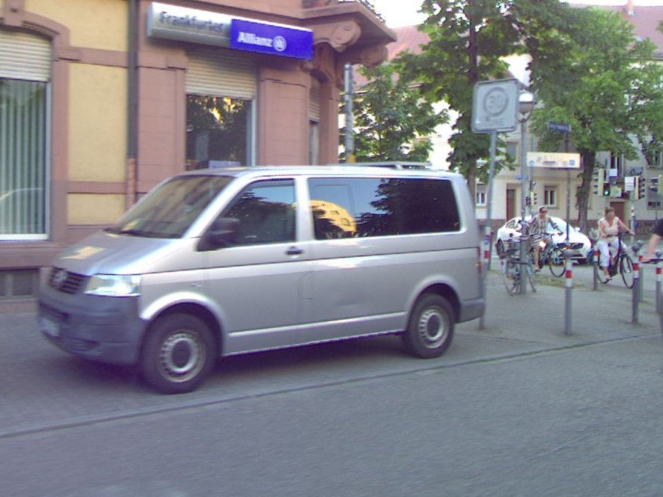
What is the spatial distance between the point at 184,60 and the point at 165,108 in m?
0.95

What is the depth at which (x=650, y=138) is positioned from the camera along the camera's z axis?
167 ft

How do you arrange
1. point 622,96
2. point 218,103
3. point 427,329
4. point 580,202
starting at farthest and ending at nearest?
point 622,96 → point 580,202 → point 218,103 → point 427,329

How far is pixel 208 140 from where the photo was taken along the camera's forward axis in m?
16.6

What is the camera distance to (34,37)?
9782 mm

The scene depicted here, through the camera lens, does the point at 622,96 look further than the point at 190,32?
Yes

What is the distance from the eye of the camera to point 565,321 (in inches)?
395

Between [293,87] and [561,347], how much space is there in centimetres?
615

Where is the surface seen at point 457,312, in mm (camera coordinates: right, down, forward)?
(1344, 670, 8367)

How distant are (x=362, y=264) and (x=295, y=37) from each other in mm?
5664

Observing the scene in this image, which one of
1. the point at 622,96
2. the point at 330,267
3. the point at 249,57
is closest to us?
the point at 330,267

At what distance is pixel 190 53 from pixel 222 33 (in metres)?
0.67

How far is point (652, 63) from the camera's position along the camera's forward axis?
165 ft

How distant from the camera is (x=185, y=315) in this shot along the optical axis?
611cm

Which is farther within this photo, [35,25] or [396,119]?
[396,119]

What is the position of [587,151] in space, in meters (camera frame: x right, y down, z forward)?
(17.55, -6.61, 53.66)

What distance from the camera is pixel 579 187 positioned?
178ft

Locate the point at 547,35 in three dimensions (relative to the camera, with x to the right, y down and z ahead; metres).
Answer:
(4.26, -4.14, 15.21)

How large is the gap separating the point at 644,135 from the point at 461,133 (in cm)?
3941

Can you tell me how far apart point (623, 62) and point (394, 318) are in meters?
53.4

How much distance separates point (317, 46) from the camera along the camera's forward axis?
1309cm

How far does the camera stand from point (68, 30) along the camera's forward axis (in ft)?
32.4
